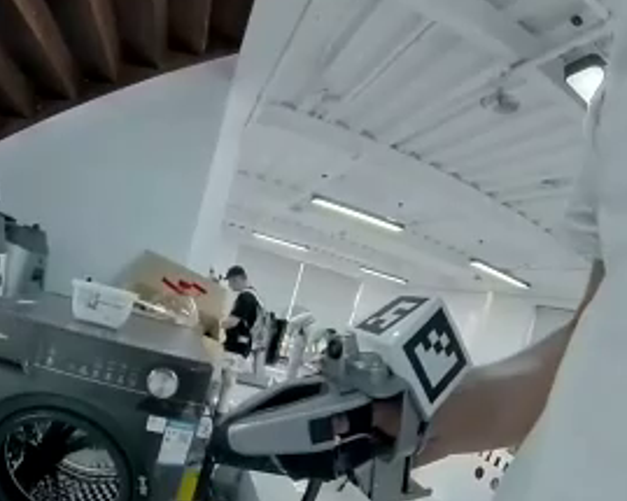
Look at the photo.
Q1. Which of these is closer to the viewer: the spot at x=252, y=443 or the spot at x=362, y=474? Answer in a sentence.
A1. The nearer to the camera, of the spot at x=252, y=443 and the spot at x=362, y=474, is the spot at x=252, y=443.

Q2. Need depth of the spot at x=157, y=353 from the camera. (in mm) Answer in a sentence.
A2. From the lens, the spot at x=157, y=353 is about 643 millimetres away.

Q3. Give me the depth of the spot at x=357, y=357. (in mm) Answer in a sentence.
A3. The spot at x=357, y=357 appears at a camera distance of 274 millimetres.

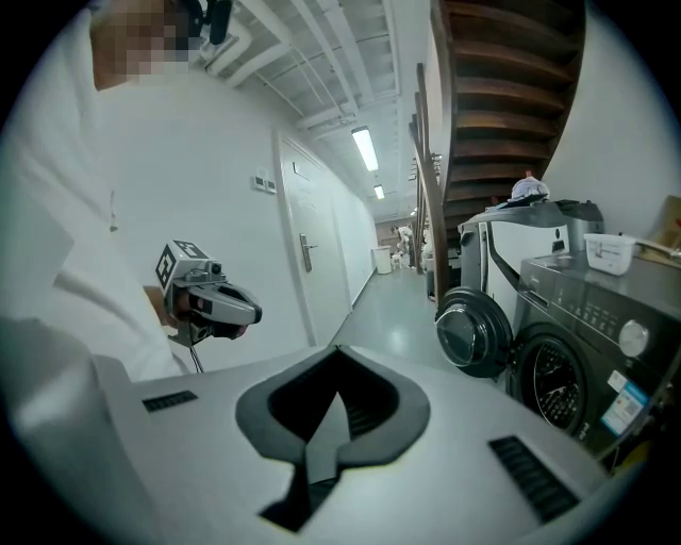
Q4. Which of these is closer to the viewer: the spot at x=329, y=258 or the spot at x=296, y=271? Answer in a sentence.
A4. The nearer to the camera, of the spot at x=329, y=258 and the spot at x=296, y=271, is the spot at x=296, y=271.

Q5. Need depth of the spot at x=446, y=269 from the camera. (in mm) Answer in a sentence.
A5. From the lens, the spot at x=446, y=269 is about 1670 millimetres away.

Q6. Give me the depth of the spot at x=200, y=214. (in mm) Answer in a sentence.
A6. The spot at x=200, y=214 appears at a camera distance of 567 millimetres.

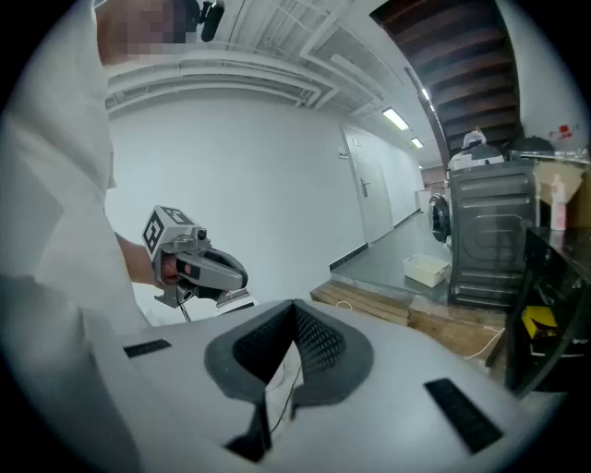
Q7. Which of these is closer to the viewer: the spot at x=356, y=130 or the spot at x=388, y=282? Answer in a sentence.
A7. The nearer to the camera, of the spot at x=356, y=130 and the spot at x=388, y=282, is the spot at x=388, y=282.

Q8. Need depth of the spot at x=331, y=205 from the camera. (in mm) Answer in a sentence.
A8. From the lens, the spot at x=331, y=205 is about 1727 millimetres away.

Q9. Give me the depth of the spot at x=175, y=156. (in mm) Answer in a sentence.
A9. The spot at x=175, y=156 appears at a camera distance of 893 millimetres.

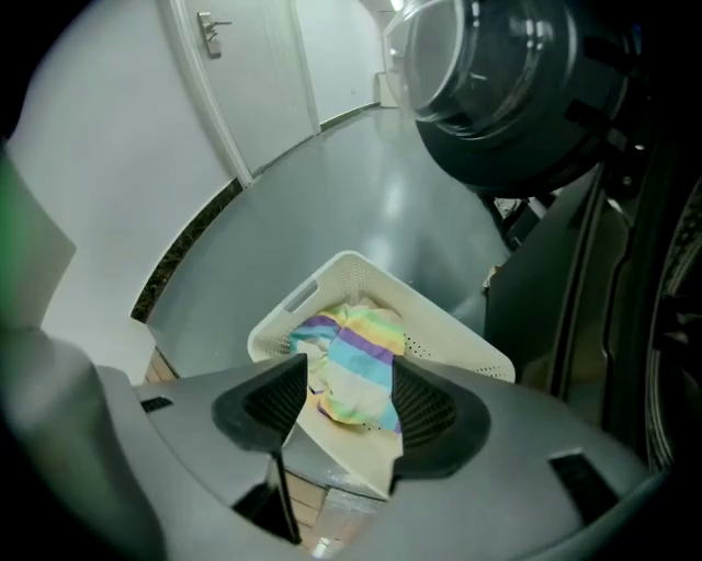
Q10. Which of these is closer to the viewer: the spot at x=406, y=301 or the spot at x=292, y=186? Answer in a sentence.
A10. The nearer to the camera, of the spot at x=406, y=301 and the spot at x=292, y=186, is the spot at x=406, y=301.

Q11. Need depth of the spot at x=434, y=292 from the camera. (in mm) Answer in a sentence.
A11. From the lens, the spot at x=434, y=292 is about 402 millimetres away.

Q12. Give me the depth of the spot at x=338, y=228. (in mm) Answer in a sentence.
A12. The spot at x=338, y=228 appears at a camera distance of 562 millimetres.

